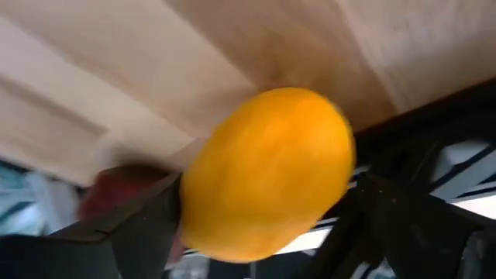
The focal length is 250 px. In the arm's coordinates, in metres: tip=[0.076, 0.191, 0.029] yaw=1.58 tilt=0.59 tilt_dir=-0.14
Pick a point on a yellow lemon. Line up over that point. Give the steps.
Yellow lemon: pixel (266, 174)
Spot straight below the gripper: (277, 182)
Error right in the picture: about -0.005 m
Error up in the picture: about 0.019 m
Picture right, in the arm's axes = (cos(yaw), sin(yaw)) = (cos(1.58), sin(1.58)) = (-0.009, 1.000)
Picture up, in the arm's axes = (-sin(yaw), cos(yaw)) = (-1.000, -0.009)
Move = error right * picture right + error up * picture up = -0.005 * (-0.009, 1.000) + 0.019 * (-1.000, -0.009) = (-0.019, -0.005) m
New position = tip + move = (0.076, 0.191) + (-0.019, -0.005) = (0.057, 0.186) m
Distance to move = sqrt((-0.019)^2 + (-0.005)^2) = 0.01965 m
Lined up to begin with (within 0.02 m)? 0.01965 < 0.02, so yes
